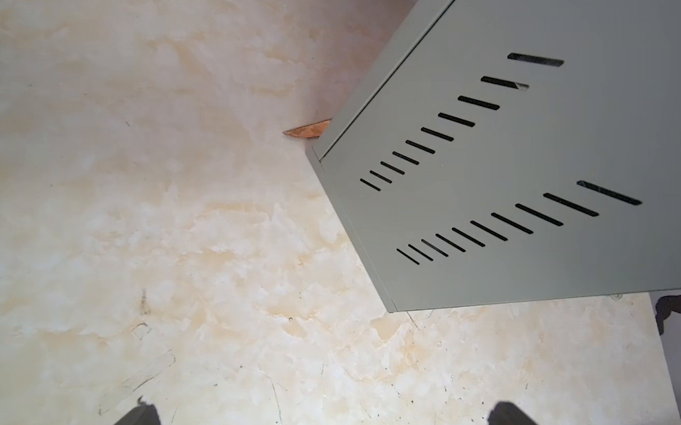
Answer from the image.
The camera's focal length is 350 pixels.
Depth check: is point column 96, row 370 in front of point column 264, row 403 from the camera's point of view? Answer: Yes.
What's the distance to point column 345, row 233 from the camera position? [inches] Answer: 16.6 in.
Which is nearest the camera out of point column 240, row 17 and point column 649, row 126? Answer: Point column 649, row 126.
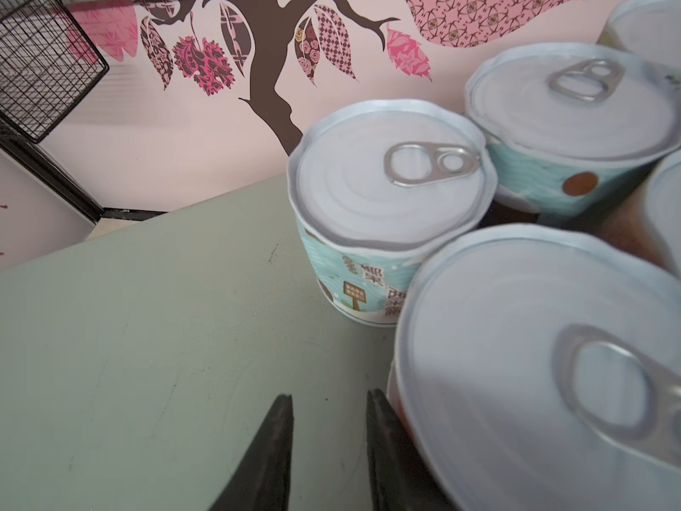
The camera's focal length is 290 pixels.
Depth check: is point column 373, row 235 in front of point column 631, row 48 from the camera's point of view? Answer: Yes.
What's the distance to point column 407, row 323 from the camera position? [inches] Answer: 3.0 in.
Which is nearest the camera out of point column 183, row 104 and point column 139, row 387? Answer: Point column 139, row 387.
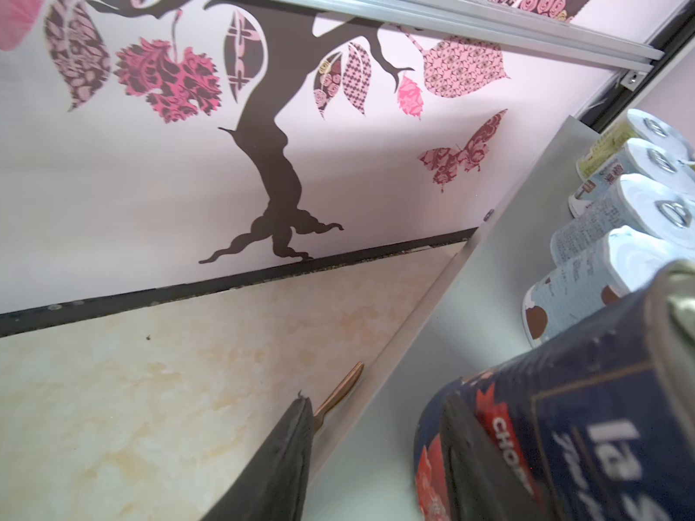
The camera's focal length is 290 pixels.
Depth check: is point column 146, row 287 in front of point column 453, row 72 from the camera's point of view? Answer: No.
What's the distance to point column 476, row 481 from the camera position? [inches] Answer: 2.4 in.
Which is nearest the camera out of point column 230, row 118 and point column 87, row 232? Answer: Point column 230, row 118.
